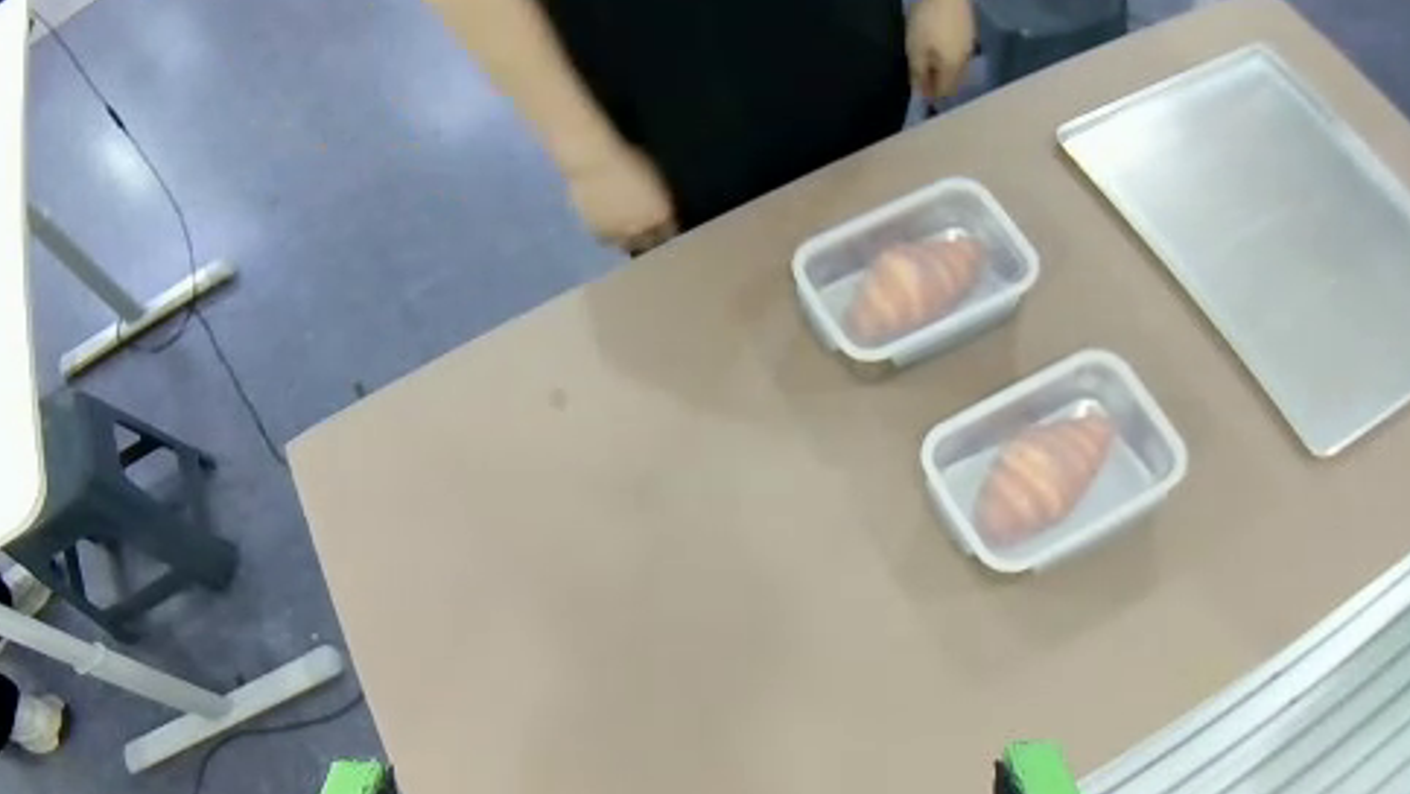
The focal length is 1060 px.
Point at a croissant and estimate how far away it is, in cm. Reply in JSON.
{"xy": [1040, 477], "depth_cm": 79.3}
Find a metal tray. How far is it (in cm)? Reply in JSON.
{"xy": [1338, 293], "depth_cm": 85.7}
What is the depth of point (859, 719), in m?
0.783
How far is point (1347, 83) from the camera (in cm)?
95.2
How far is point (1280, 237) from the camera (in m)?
0.888
